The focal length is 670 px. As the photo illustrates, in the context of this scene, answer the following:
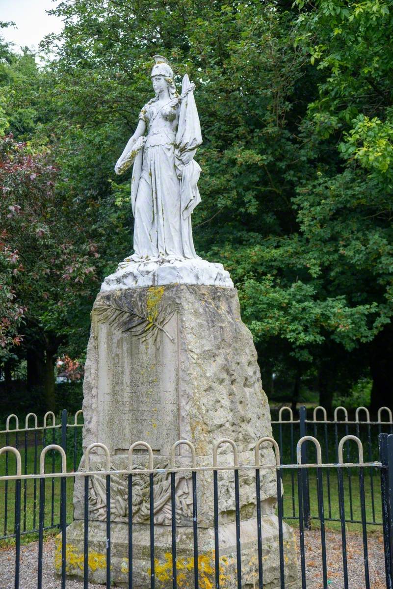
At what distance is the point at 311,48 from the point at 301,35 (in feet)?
4.15

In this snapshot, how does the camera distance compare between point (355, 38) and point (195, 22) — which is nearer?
point (355, 38)

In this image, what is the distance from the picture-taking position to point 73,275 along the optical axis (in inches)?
487

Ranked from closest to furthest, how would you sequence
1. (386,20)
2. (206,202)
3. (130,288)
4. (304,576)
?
1. (304,576)
2. (130,288)
3. (386,20)
4. (206,202)

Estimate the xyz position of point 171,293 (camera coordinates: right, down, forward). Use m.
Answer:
(-0.21, -0.01, 5.67)

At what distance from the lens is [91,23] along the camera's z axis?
13.9 m

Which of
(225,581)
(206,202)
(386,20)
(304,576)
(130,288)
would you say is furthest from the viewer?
(206,202)

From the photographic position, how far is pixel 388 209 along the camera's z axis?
11.0 meters

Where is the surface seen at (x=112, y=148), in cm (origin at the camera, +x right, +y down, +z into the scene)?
(-161, -281, 1291)

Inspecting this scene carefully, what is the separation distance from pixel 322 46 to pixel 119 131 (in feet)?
14.4

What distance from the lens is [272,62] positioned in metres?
11.5

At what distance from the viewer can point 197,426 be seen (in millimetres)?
5418

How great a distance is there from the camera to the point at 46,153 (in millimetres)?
13633

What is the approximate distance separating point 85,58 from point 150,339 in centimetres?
1038

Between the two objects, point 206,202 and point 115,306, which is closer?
point 115,306

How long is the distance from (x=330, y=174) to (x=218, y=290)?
710cm

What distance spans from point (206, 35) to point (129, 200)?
3.36 m

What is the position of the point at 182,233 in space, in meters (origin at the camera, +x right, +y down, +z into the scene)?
(-0.13, -0.56, 6.18)

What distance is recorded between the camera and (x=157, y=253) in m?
6.14

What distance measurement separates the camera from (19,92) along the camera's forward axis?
48.9ft

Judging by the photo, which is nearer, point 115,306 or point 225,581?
point 225,581

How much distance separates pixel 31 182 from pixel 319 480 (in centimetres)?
982

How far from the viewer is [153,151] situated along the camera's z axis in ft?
20.6
